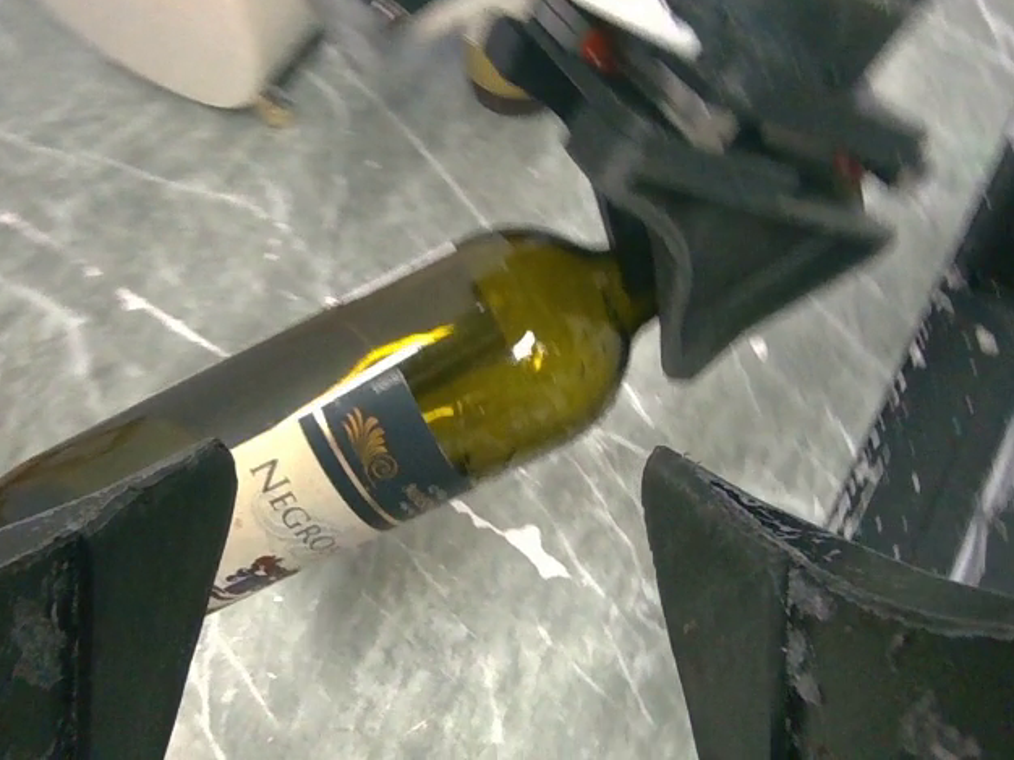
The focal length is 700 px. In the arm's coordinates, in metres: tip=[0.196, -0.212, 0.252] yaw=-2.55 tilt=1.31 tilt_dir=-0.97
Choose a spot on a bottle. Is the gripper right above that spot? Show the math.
Bottle: at (454, 370)
Where the gripper would land: (471, 597)
Offset right in the picture ≈ 0.002 m
Offset up in the picture ≈ 0.036 m
Picture right, in the arm's axes = (cos(yaw), sin(yaw)) = (cos(-2.55), sin(-2.55)) = (-0.830, -0.558)
Picture up, in the arm's axes = (-sin(yaw), cos(yaw)) = (0.558, -0.830)
Move = offset right × picture right + offset up × picture up = 0.002 × (-0.830, -0.558) + 0.036 × (0.558, -0.830) = (0.018, -0.031) m
Target = tip + move = (0.196, -0.212) + (0.018, -0.031) = (0.214, -0.243) m
Length of the move = √(0.018² + (-0.031)²) = 0.036 m
Lined up (within 0.02 m)? 0.036 ≥ 0.02, so no
